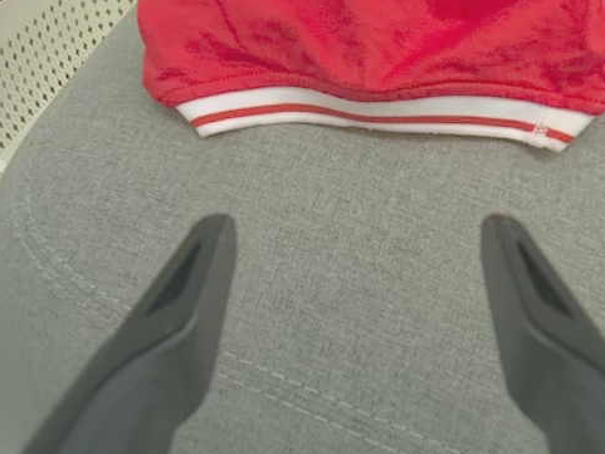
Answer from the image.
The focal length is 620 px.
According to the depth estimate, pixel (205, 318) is 3.5 inches from the camera.
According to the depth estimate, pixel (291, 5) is 9.1 inches from the camera.
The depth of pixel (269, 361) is 8.7 inches.
